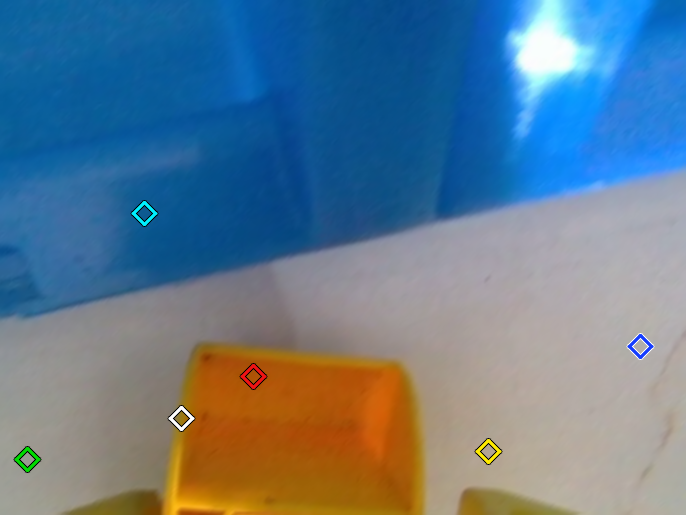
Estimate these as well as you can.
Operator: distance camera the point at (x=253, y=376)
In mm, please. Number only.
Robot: 92
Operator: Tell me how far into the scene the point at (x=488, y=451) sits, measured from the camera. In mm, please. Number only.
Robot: 120
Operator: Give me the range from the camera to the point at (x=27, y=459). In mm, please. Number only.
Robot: 109
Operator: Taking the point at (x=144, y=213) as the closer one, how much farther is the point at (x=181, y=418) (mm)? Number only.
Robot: 20
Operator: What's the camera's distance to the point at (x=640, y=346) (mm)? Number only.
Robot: 123
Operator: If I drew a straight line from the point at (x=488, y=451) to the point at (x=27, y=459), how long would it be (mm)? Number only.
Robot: 86
